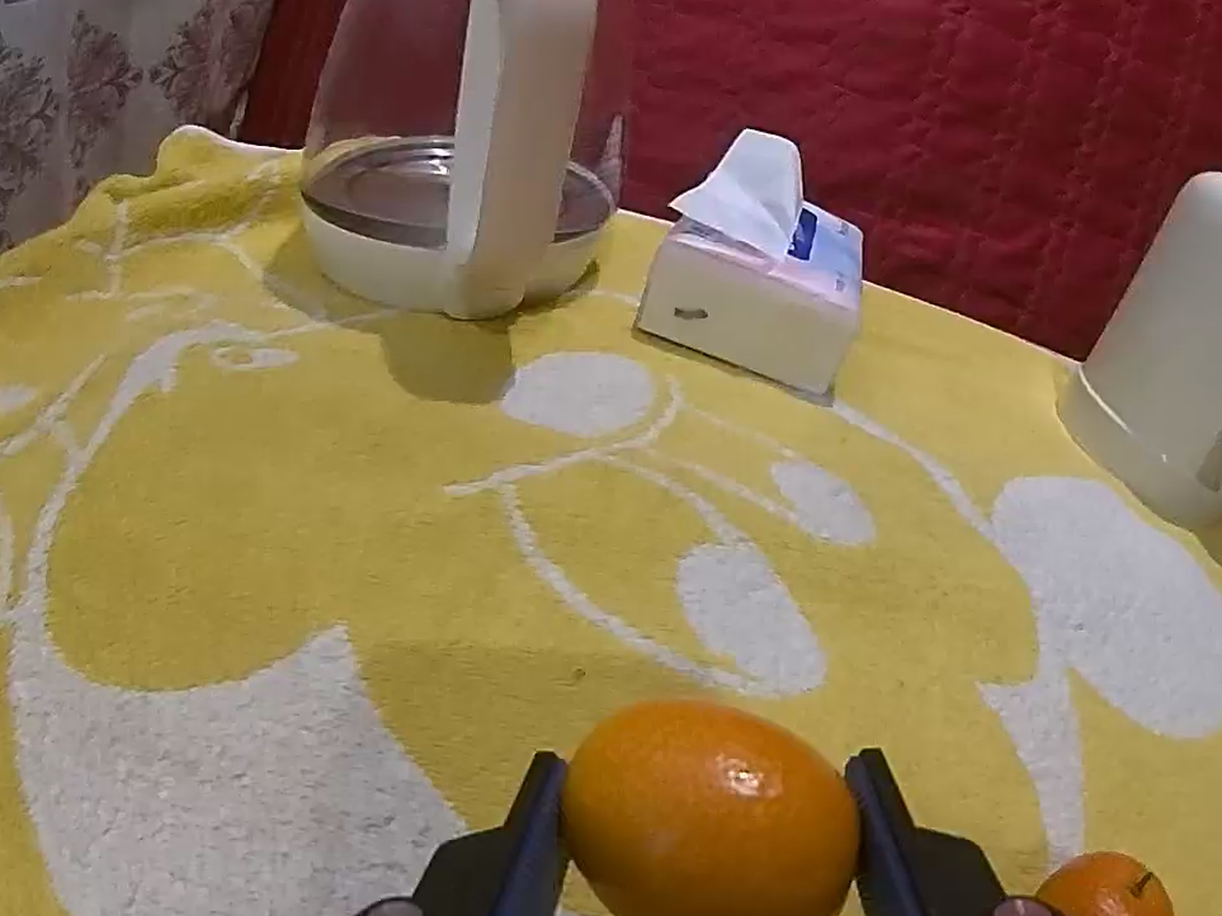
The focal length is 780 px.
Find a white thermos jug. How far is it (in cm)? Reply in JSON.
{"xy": [1220, 354], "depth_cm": 33.3}
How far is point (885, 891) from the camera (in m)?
0.095
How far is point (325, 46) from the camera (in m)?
0.686
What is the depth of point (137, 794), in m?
0.133
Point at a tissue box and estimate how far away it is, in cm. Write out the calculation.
Pixel: (768, 315)
Endpoints: (661, 243), (860, 317)
Size in the image = √((860 - 661)² + (317 - 243)²) = 212 px
True size ≈ 9.1 cm
Distance = focal length · true size / size in the image = 780 · 9.1 / 212 = 33.5 cm
